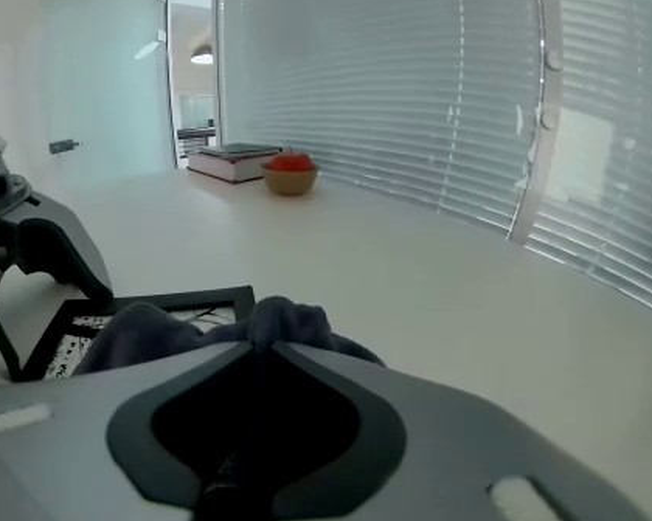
<question>Need depth of the point at (275, 143) from the camera.
a: 52 centimetres
b: 73 centimetres</question>
<answer>b</answer>
<question>From this vantage point, how far off is the point at (398, 211)?
a: 316 centimetres
b: 42 centimetres
c: 82 centimetres
d: 161 centimetres</question>
<answer>b</answer>
<question>Going by depth from the camera, is the point at (182, 36) the nearer one relative to the point at (216, 213)?
a: Yes
b: No</question>
<answer>b</answer>
<question>If I drew a straight line from the point at (182, 36) to the point at (275, 143), how long would it be?
a: 101 centimetres
b: 180 centimetres</question>
<answer>b</answer>
